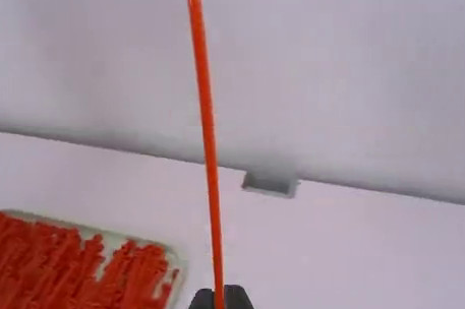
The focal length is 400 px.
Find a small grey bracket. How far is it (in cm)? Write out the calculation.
Position in the image: (264, 184)
Endpoints: (243, 181), (295, 189)
Size in the image = sqrt((295 - 243)**2 + (189 - 181)**2) = 53 px
Real size ~ 6.4 cm
Depth = focal length * real size / size in the image = 400 * 6.4 / 53 = 48.3 cm
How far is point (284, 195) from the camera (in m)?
0.481
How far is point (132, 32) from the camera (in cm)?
43.1
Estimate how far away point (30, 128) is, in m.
0.617
